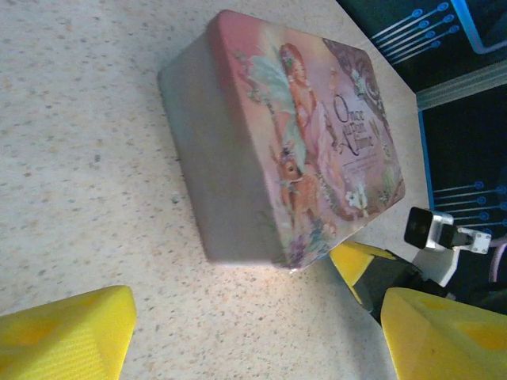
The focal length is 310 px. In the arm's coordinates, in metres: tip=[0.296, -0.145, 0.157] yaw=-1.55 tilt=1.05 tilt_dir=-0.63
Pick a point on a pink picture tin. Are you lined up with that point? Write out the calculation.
Pink picture tin: at (279, 126)
Spot straight below the gripper: (89, 290)
Offset right in the image ≈ 0.077 m
Offset up in the image ≈ 0.110 m
Image right, in the arm's axes = (cos(yaw), sin(yaw)) = (cos(-1.55), sin(-1.55)) = (0.021, -1.000)
Image up, in the arm's axes = (-sin(yaw), cos(yaw)) = (1.000, 0.021)
Move = offset right · image right + offset up · image up = 0.077 · (0.021, -1.000) + 0.110 · (1.000, 0.021) = (0.112, -0.075) m
Target = tip + move = (0.296, -0.145) + (0.112, -0.075) = (0.408, -0.220) m
Length of the move = √(0.112² + (-0.075)²) = 0.135 m
Lined up (within 0.02 m)? 0.135 ≥ 0.02, so no
